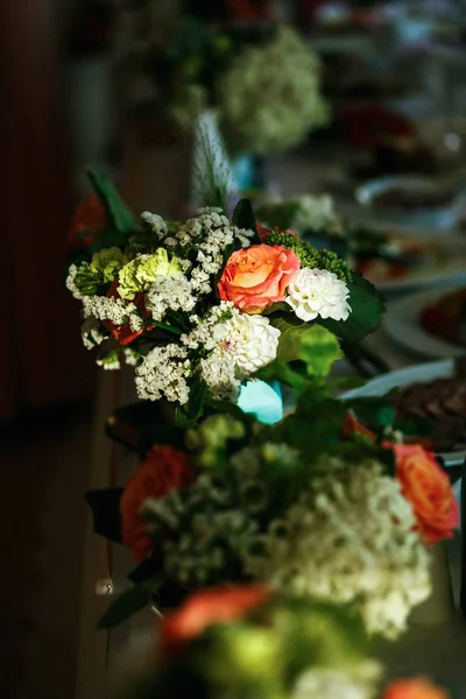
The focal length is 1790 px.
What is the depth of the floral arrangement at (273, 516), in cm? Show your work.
Edges: (90, 504), (457, 518)
Actual span ≈ 21.5 cm
Apparent span = √((457 − 90)² + (518 − 504)²) = 367 px
Distance from the camera = focal length × actual span ÷ apparent span = 1790 × 21.5 ÷ 367 = 104.9 cm
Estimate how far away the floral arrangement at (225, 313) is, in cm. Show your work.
Edges: (70, 265), (372, 329)
Actual span ≈ 20.3 cm
Apparent span = √((372 − 70)² + (329 − 265)²) = 309 px
Distance from the camera = focal length × actual span ÷ apparent span = 1790 × 20.3 ÷ 309 = 117.6 cm
